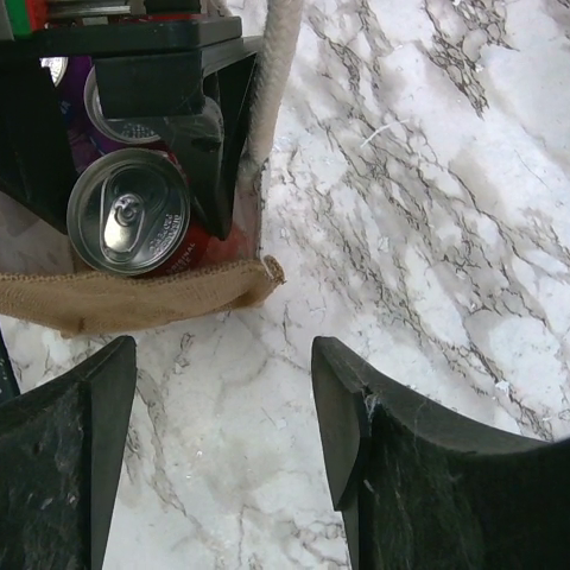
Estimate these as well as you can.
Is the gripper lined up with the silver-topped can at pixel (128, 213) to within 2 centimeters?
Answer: no
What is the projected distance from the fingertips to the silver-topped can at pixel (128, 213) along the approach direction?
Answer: 6.6 centimeters
